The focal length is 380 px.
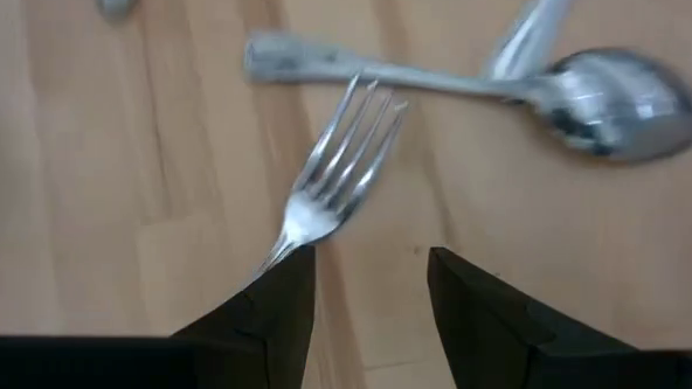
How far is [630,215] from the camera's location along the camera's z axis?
136mm

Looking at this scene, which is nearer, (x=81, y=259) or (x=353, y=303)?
(x=353, y=303)

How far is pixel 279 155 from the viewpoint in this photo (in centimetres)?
16.2

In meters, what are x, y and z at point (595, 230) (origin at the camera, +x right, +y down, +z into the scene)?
(0.090, 0.013, 0.137)

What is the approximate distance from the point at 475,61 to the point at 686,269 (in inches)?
4.12

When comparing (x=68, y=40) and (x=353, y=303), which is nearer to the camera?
(x=353, y=303)

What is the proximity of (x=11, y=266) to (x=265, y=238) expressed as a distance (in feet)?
0.44

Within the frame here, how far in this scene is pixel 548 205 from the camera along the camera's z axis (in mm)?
141

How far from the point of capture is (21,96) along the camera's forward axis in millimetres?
191

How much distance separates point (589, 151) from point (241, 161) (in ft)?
0.44

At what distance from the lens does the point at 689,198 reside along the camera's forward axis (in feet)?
0.44

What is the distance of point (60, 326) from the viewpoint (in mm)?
174

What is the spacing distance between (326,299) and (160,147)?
103 millimetres

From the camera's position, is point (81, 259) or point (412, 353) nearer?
point (412, 353)

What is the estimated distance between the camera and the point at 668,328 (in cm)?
13.1

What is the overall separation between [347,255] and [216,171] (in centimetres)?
6.9

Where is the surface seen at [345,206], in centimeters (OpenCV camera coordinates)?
(0.0, 0.5, 15.3)

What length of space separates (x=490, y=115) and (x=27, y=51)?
0.757ft

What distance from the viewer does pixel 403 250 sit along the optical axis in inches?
5.85

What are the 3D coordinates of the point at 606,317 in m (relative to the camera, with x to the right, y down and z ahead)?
(0.092, 0.043, 0.134)

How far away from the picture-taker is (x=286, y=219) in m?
0.15
